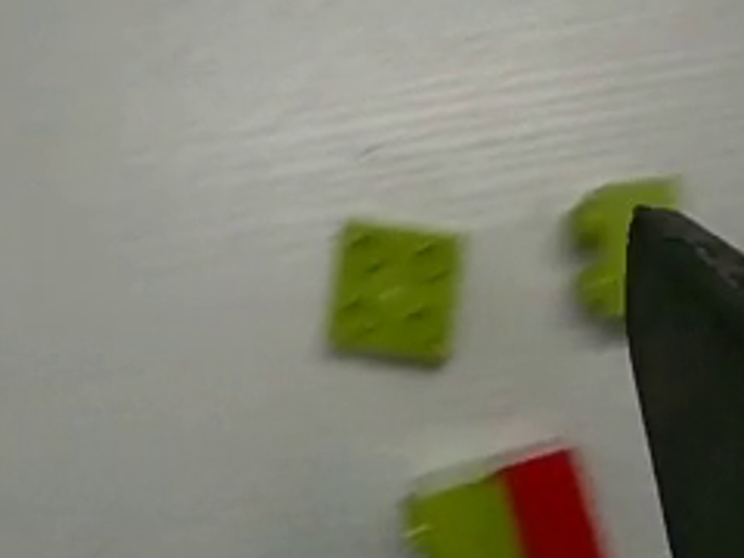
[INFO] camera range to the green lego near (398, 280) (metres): 0.304
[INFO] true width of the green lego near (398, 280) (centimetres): 2.9
